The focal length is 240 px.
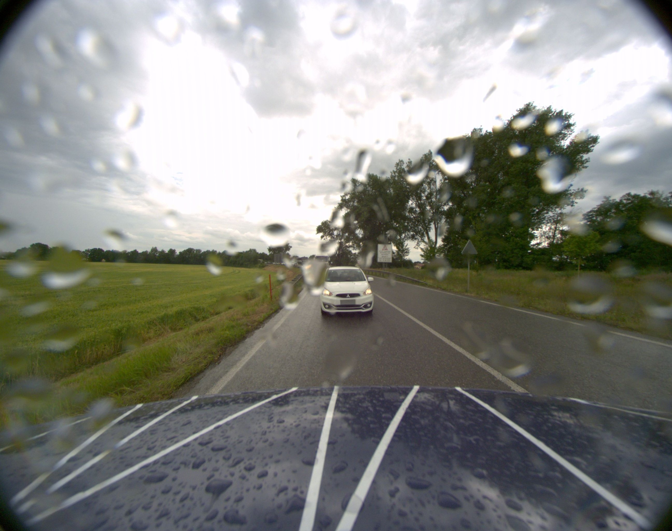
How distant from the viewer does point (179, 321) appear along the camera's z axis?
938cm

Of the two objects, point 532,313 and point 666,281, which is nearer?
point 532,313

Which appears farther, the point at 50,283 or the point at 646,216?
the point at 646,216

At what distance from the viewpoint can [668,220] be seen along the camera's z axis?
2488 cm

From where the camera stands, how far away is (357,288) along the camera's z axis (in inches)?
298

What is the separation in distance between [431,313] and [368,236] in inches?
2557

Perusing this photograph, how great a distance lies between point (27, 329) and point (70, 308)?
191 inches

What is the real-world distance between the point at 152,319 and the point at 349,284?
7831mm

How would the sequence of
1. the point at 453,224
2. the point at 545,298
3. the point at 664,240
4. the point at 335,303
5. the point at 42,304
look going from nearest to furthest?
the point at 335,303, the point at 545,298, the point at 42,304, the point at 664,240, the point at 453,224

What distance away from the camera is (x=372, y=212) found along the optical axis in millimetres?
64331

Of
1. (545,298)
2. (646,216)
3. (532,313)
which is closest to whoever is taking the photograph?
(532,313)

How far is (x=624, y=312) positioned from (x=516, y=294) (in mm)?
4973

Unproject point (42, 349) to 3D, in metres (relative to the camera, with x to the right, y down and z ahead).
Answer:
(-7.35, 2.03, 5.88)

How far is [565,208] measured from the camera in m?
42.0

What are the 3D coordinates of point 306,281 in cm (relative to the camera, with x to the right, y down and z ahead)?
(-285, 122, 2194)

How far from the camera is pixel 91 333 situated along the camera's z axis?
720 centimetres

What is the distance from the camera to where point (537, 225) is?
131ft

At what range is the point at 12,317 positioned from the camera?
32.5 ft

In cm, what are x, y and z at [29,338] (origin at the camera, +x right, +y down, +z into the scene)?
(-927, 211, 712)

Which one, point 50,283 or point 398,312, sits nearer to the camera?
point 398,312

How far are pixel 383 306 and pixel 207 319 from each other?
770cm

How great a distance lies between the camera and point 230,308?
1367 centimetres

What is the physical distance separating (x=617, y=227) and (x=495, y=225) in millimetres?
13990
